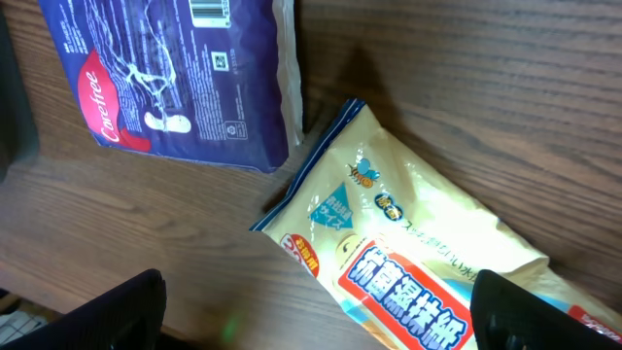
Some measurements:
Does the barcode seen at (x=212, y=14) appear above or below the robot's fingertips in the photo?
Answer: Above.
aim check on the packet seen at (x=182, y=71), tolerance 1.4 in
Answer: No.
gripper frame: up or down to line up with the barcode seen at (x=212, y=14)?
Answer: Up.
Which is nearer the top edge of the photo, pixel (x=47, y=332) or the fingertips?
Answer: The fingertips.
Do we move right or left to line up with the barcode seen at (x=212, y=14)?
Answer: Left.
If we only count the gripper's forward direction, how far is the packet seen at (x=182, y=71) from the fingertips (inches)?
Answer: 3.3 in.
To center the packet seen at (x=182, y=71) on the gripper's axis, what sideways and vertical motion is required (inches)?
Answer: 2.4 in to the left, 2.0 in up.
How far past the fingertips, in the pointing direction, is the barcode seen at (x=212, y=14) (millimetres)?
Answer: 78 mm.
